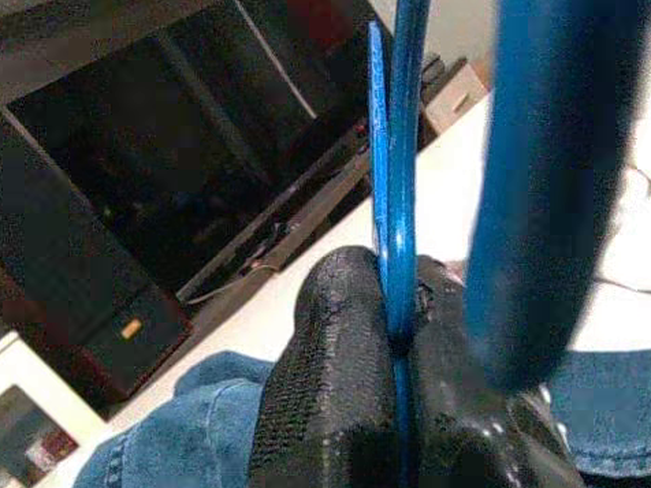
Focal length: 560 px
viewer distance to point 624,447 - 183 mm
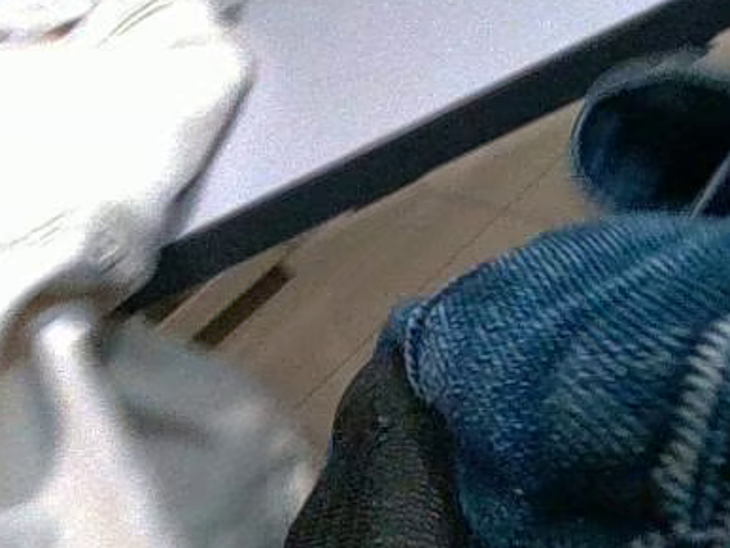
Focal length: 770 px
viewer distance to the denim hem at 691,439 - 52 mm
